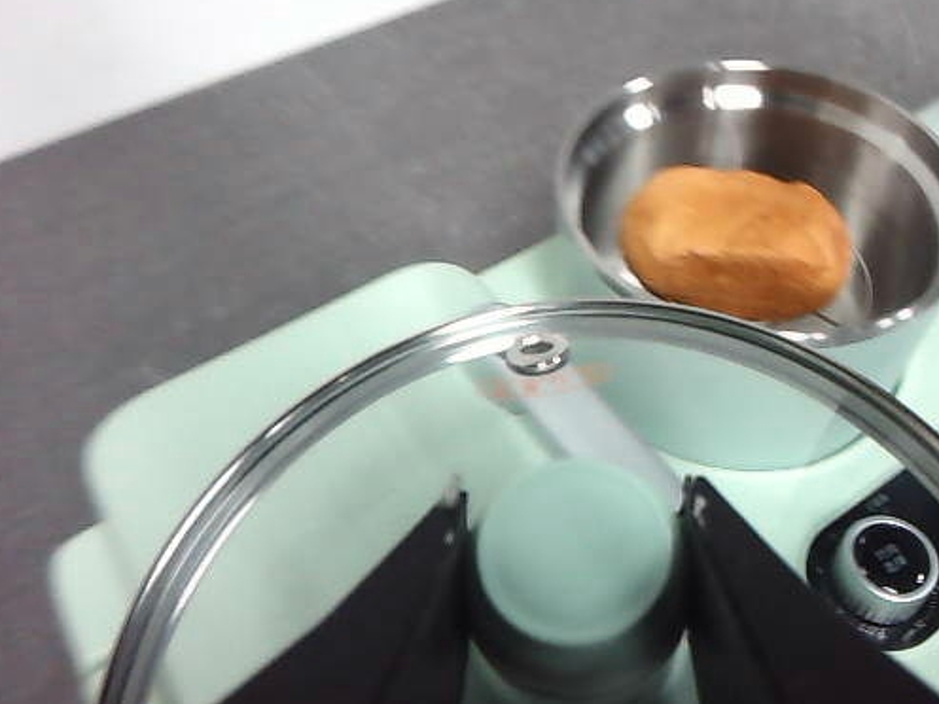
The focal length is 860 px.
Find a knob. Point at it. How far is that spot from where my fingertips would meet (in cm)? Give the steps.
Where the fingertips would meet: at (583, 514), depth: about 12.3 cm
Knob: at (885, 563), depth: about 30.0 cm
Ahead = object depth - fingertip depth = 30.0 - 12.3 = 17.7 cm
Right of the fingertips: about 10.6 cm
Down from the fingertips: about 5.9 cm
Straight-line distance = sqrt(ahead^2 + right^2 + down^2) = sqrt(17.7^2 + 10.6^2 + 5.9^2) = 21.5 cm
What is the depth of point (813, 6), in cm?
67.4
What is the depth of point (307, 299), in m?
0.48
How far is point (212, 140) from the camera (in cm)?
56.6
